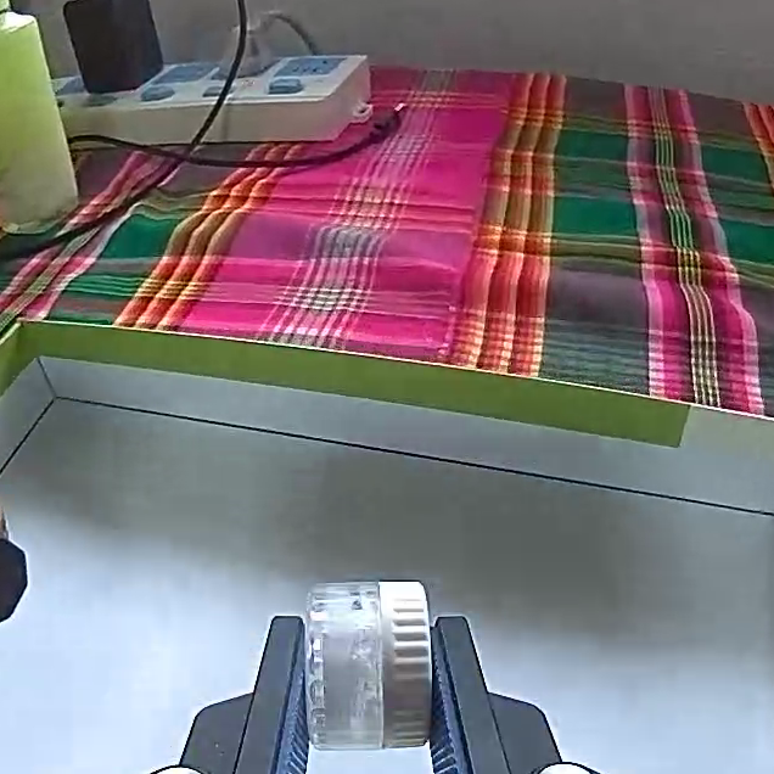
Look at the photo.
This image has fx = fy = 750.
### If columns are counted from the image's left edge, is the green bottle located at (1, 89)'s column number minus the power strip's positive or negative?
negative

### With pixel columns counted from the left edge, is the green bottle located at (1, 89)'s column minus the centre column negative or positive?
negative

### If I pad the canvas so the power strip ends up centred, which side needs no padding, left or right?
right

